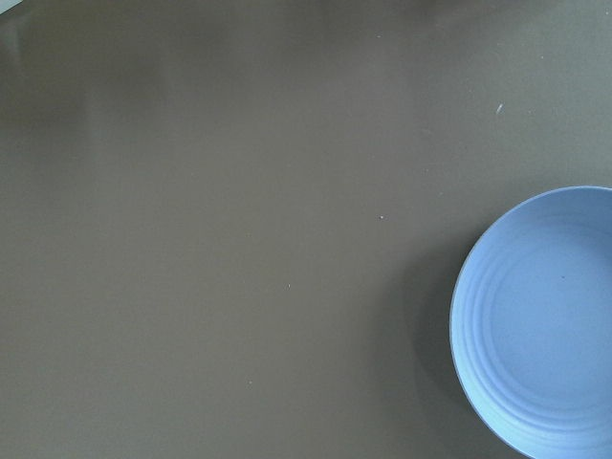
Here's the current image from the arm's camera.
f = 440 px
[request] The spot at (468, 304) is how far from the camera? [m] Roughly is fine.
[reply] Around 0.36m.
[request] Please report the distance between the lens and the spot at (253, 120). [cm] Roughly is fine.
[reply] The camera is 37cm from the spot at (253, 120).
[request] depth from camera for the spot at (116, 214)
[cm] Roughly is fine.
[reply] 36cm, roughly.
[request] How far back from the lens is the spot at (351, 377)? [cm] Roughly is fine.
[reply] Looks like 37cm.
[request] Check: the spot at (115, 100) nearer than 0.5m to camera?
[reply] yes
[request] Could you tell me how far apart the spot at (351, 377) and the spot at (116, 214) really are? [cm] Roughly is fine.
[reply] Roughly 23cm in a straight line.
